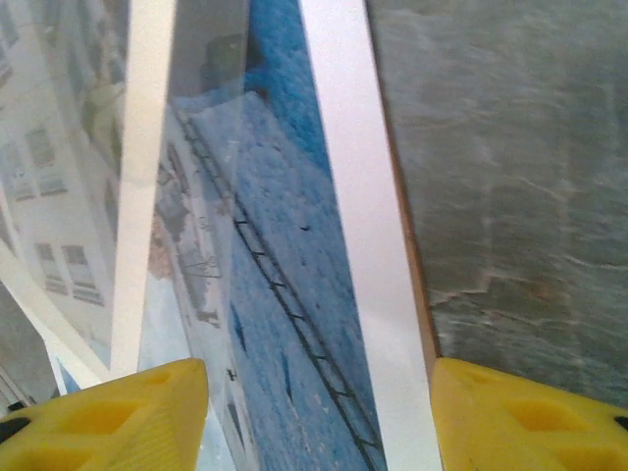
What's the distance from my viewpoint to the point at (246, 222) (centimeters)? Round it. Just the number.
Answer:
13
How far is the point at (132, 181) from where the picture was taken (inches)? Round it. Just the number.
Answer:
6
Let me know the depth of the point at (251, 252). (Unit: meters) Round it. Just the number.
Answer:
0.13
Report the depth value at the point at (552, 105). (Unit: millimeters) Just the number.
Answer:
72
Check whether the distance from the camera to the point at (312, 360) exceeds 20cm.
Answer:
no
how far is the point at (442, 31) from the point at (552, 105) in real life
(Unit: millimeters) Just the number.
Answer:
27
